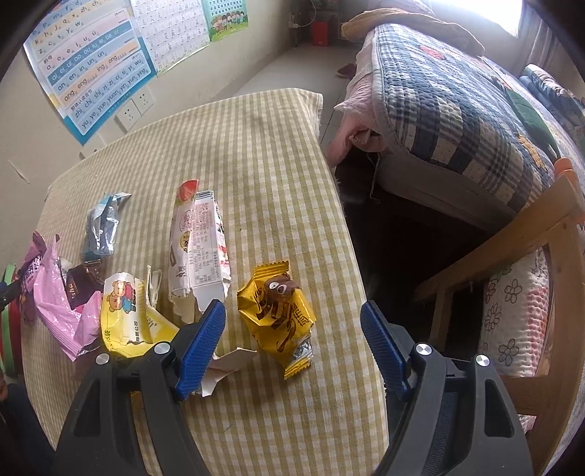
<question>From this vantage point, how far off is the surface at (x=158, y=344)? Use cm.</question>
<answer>7</answer>
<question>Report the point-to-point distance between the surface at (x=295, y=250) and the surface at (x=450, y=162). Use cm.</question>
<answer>21</answer>
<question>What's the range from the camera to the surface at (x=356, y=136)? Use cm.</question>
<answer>23</answer>
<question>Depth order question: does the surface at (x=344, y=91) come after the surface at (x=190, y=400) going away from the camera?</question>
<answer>Yes.</answer>
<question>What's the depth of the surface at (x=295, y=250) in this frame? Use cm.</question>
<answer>17</answer>
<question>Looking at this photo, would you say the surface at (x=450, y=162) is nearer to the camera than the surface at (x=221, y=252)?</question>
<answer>No.</answer>
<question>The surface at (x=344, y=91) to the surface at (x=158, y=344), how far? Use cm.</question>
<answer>137</answer>
